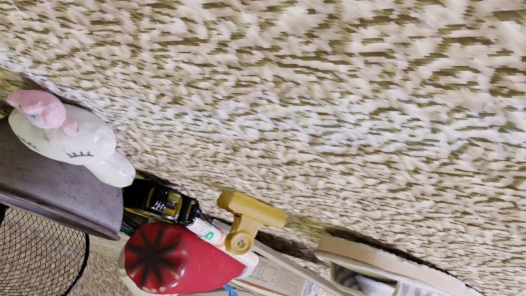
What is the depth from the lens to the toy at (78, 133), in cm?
61.2
